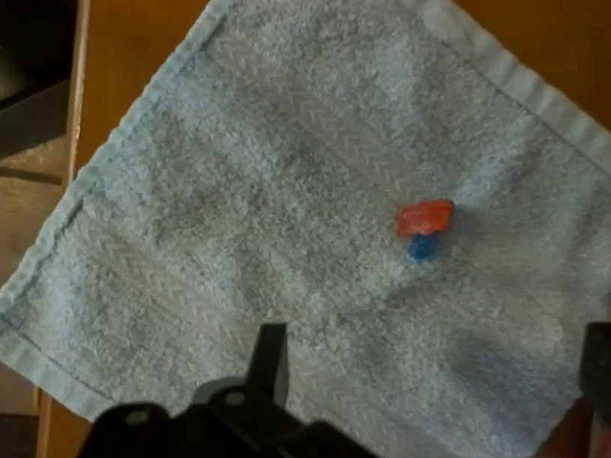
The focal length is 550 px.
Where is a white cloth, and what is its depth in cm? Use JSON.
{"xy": [225, 187], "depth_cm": 22.1}
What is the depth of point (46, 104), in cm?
106.1
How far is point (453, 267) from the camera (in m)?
0.243
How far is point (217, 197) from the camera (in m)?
0.222
